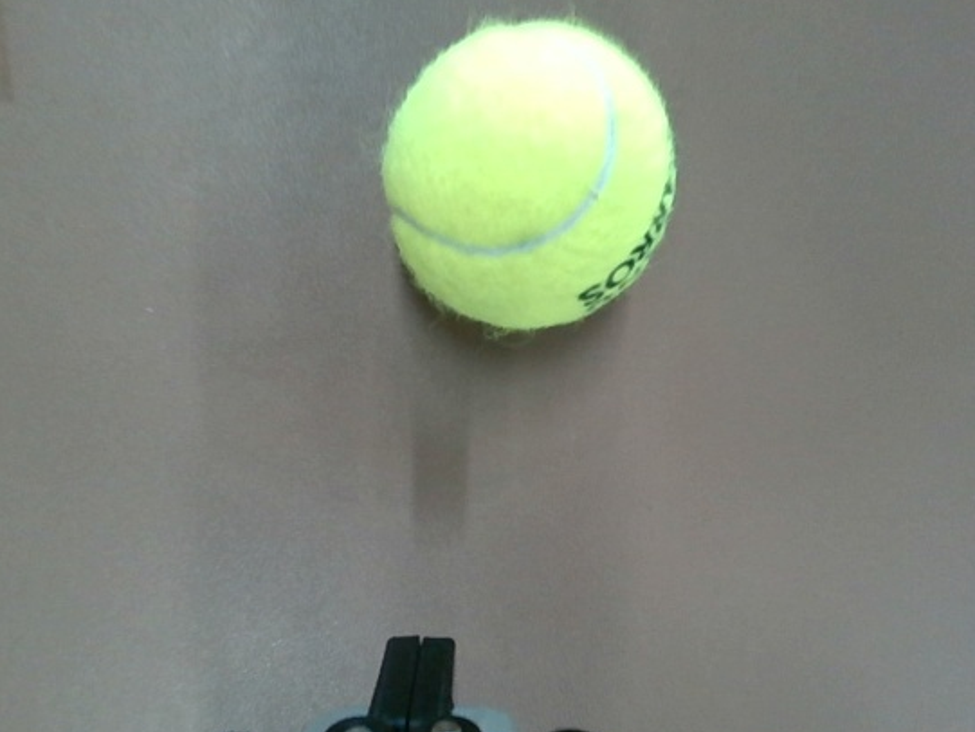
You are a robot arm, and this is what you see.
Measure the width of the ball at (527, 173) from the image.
6.5 cm

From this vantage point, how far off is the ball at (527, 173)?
14.0 cm

